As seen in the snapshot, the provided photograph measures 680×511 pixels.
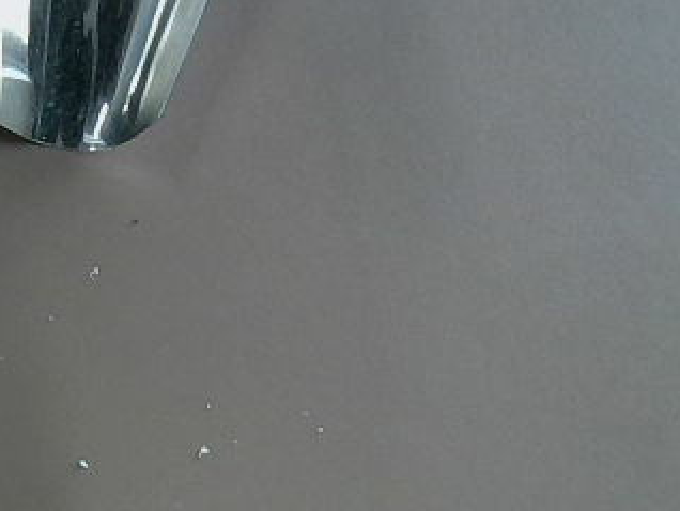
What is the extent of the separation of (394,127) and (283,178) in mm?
39

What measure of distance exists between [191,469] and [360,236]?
0.094 m

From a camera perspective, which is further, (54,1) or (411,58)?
(411,58)

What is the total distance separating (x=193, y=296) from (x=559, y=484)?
5.29 inches

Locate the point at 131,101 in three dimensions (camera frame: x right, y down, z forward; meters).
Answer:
(-0.065, -0.048, 0.307)

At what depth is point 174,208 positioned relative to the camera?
319 millimetres

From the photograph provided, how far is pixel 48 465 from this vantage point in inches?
12.21

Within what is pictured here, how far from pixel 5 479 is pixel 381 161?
0.161m

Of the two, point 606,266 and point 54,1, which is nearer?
point 54,1

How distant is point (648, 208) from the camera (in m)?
0.338

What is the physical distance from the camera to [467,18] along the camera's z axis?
1.091ft

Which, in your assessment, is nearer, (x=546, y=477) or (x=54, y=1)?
(x=54, y=1)

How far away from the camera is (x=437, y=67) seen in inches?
13.03

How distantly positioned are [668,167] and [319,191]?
0.112 m

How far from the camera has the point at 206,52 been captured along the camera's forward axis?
0.322 meters

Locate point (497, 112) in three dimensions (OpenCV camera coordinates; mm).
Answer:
(50, -46, 333)

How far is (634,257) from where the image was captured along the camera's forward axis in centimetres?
33.6

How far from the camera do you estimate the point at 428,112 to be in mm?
330

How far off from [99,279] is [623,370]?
173mm

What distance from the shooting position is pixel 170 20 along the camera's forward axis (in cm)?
30.7

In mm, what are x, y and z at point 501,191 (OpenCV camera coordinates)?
(51, -20, 332)
